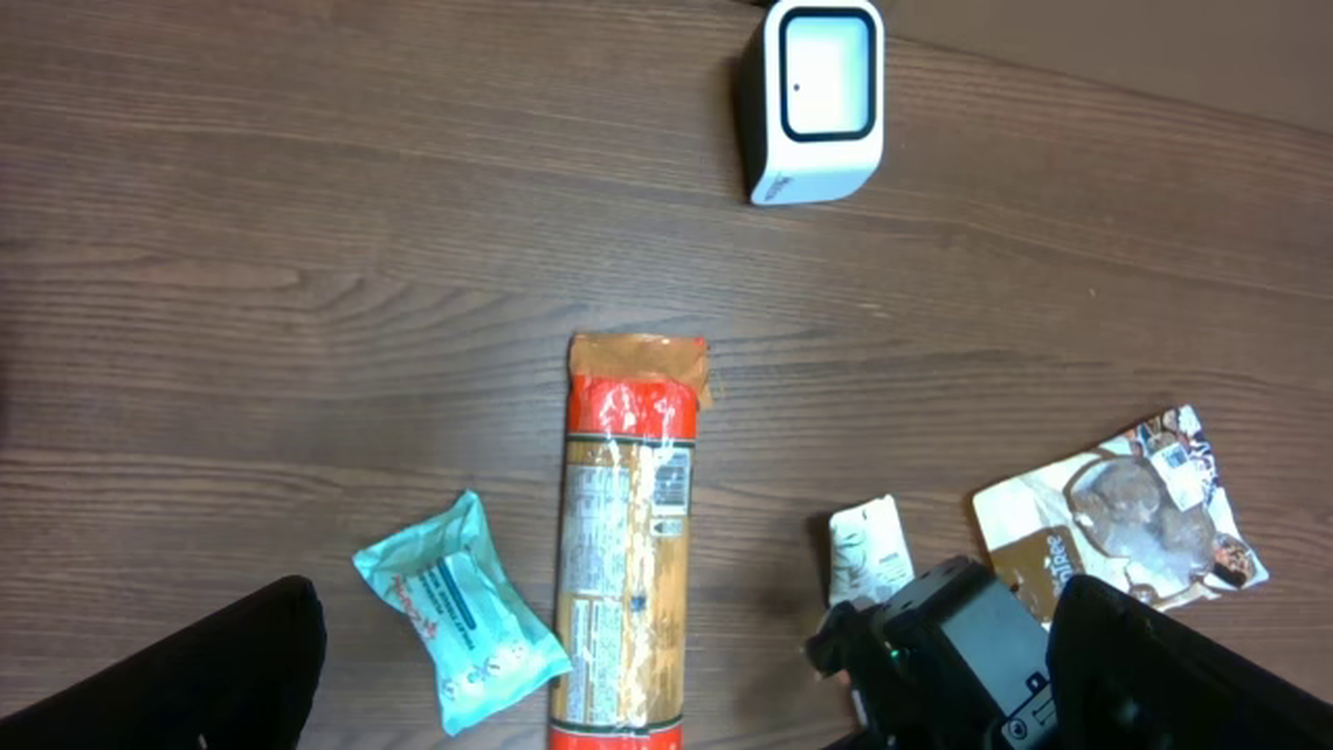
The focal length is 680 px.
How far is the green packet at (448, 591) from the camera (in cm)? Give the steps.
Actual span ≈ 12.6 cm
Opposite edges: (413, 526), (511, 703)
Span in pixels = √((511 − 413)² + (703 − 526)²) = 202 px
Distance from the camera = focal length × actual span ÷ span in pixels = 680 × 12.6 ÷ 202 = 42.4 cm
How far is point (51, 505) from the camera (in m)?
0.393
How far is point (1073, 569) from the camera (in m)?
0.527
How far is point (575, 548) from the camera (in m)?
0.444
